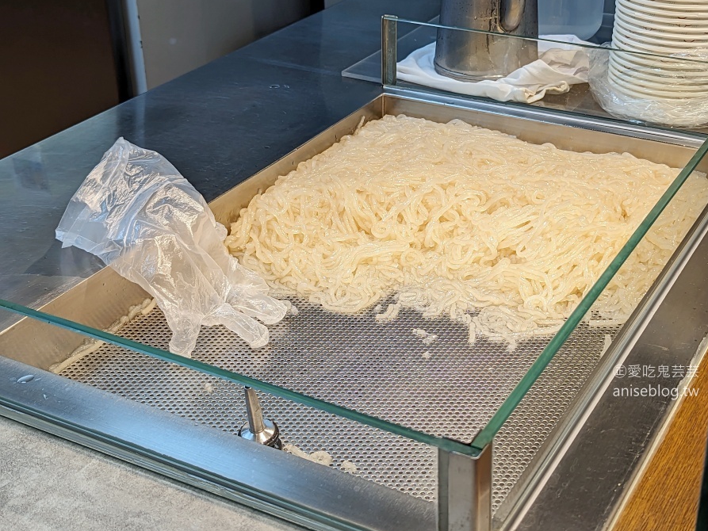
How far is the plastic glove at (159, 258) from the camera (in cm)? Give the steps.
Opposite edges: (89, 172), (266, 343)
True span ≈ 32.0 cm
Span in pixels = sqrt((266 - 89)^2 + (343 - 172)^2) = 246 px
Focal length ≈ 850 px
Distance from the camera = focal length * true span / span in pixels = 850 * 32.0 / 246 = 110.6 cm
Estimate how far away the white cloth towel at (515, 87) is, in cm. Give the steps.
Opposite edges: (396, 77), (589, 63)
True span ≈ 34.5 cm
Span in pixels = sqrt((589 - 396)^2 + (77 - 63)^2) = 194 px
Distance from the camera = focal length * true span / span in pixels = 850 * 34.5 / 194 = 151.2 cm
